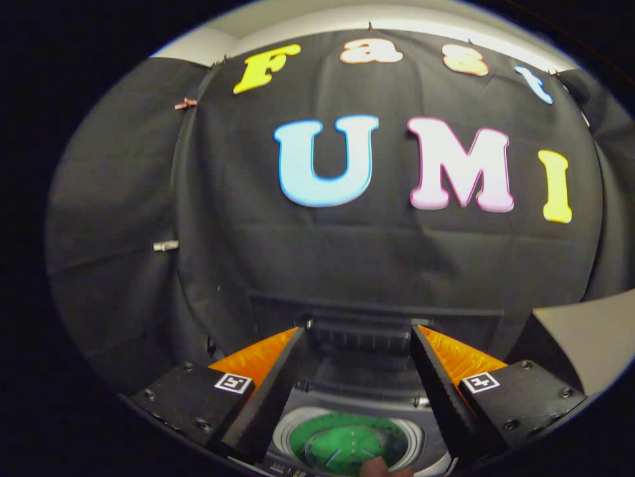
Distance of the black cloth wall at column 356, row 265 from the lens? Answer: Estimated at 62.2 cm.
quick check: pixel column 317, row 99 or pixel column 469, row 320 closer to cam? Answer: Looks like pixel column 469, row 320.
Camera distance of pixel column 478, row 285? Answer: It's roughly 51.9 cm from the lens.
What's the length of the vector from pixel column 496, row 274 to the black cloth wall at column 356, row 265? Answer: The distance is about 45.6 cm.
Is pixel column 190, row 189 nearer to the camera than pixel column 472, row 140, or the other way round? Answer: Looks like pixel column 472, row 140.
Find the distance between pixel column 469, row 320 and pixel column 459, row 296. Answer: Roughly 44.1 cm in a straight line.
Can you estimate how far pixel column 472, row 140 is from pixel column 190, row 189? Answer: Close to 102.4 cm.
